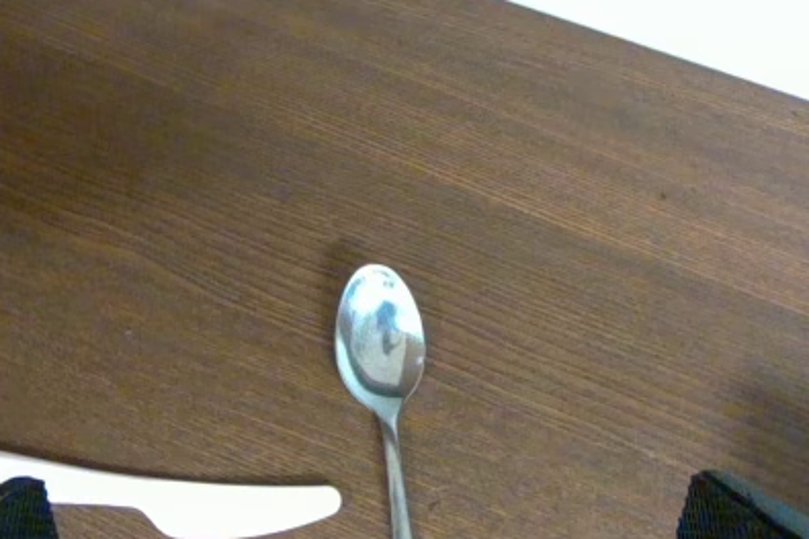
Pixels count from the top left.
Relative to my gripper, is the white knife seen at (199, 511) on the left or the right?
Left, judging by the image.
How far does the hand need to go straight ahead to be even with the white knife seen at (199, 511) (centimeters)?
The white knife seen at (199, 511) is 13.4 cm ahead.
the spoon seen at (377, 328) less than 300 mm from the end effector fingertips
yes
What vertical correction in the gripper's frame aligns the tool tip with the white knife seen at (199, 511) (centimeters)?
The TCP, moving up or down in the gripper's frame to center on the white knife seen at (199, 511), needs to go 13.7 cm down.
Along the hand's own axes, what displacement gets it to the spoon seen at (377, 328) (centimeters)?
The TCP reaches the spoon seen at (377, 328) after a tool-frame translation of 0.2 cm right, 7.9 cm down and 18.5 cm forward.
